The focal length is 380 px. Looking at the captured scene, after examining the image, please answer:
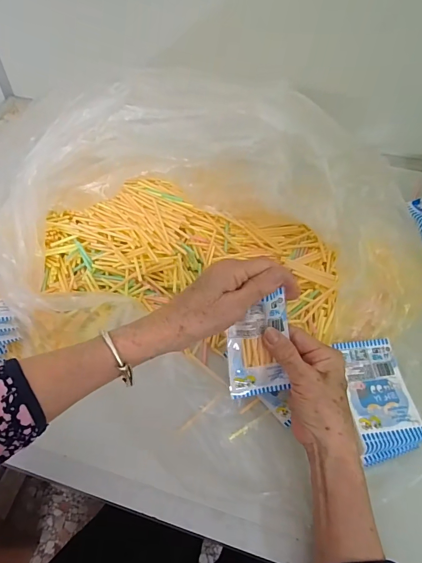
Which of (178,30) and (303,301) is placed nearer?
(303,301)

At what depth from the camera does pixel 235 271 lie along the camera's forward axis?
323 millimetres

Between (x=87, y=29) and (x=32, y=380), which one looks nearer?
(x=32, y=380)

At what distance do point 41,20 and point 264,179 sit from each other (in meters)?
0.61

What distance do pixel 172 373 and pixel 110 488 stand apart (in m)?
0.13

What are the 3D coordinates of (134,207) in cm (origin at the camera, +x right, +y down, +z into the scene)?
(-10.2, -9.4, 50.9)

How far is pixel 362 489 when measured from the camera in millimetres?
296

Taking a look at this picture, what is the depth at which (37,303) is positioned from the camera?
1.274ft

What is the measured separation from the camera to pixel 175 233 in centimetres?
49.0

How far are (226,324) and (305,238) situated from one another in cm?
25.9

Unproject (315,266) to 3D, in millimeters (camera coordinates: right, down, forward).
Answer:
(130, -15, 495)

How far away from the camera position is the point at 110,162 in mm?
498

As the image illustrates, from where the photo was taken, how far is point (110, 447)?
0.36 m

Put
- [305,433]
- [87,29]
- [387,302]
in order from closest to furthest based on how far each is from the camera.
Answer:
1. [305,433]
2. [387,302]
3. [87,29]

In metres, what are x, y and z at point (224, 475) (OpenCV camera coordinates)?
(0.013, 0.189, 0.345)

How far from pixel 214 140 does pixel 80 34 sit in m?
0.57

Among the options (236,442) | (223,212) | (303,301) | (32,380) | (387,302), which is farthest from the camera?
(223,212)

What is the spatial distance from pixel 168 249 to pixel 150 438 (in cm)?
22.8

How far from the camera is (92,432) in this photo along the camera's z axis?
1.216 ft

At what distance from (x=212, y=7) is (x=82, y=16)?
0.847 feet

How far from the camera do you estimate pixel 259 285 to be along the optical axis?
32.7 cm

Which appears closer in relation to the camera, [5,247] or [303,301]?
[5,247]

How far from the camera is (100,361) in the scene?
0.949 feet
